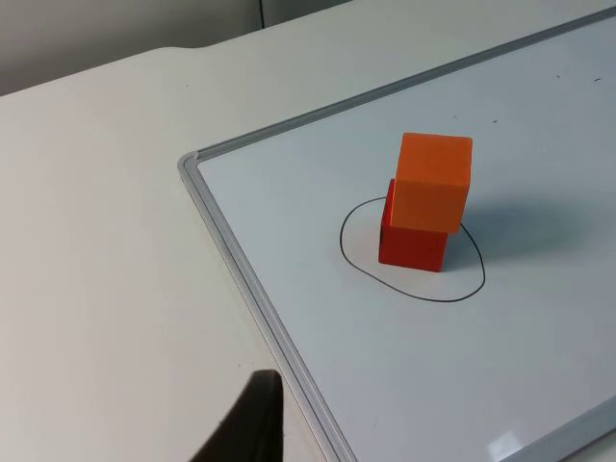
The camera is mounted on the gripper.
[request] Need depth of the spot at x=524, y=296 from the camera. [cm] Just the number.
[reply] 44.9
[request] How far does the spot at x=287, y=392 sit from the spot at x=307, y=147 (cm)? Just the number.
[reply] 26.0
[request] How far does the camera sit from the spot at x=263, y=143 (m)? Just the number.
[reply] 0.590
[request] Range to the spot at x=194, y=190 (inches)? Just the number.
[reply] 21.7
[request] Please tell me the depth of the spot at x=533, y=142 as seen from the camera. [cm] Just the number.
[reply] 56.4
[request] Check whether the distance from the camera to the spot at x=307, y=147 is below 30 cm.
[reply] no
